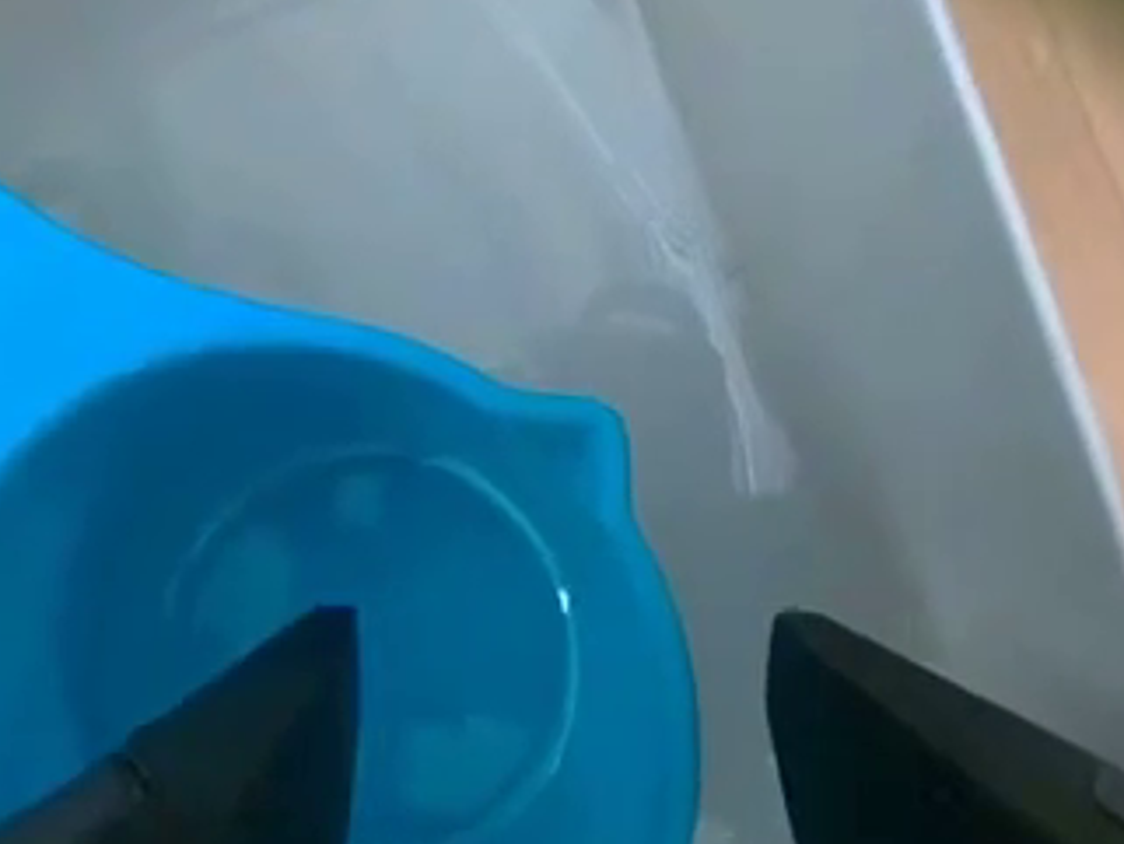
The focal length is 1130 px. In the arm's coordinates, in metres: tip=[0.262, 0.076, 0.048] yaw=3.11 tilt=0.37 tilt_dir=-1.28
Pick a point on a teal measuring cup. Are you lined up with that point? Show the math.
Teal measuring cup: pixel (449, 621)
Where the gripper would land: (592, 596)
Gap right in the image ≈ -0.021 m
Gap up in the image ≈ -0.004 m
Image right, in the arm's axes = (cos(yaw), sin(yaw)) = (cos(3.11), sin(3.11)) = (-1.000, 0.032)
Image up, in the arm's axes = (-sin(yaw), cos(yaw)) = (-0.032, -1.000)
Move = gap right × image right + gap up × image up = -0.021 × (-1.000, 0.032) + (-0.004) × (-0.032, -1.000) = (0.021, 0.003) m
Goal = tip + move = (0.262, 0.076) + (0.021, 0.003) = (0.283, 0.079) m
Length of the move = √(0.021² + 0.003²) = 0.021 m
Lined up (within 0.02 m)? 0.021 ≥ 0.02, so no
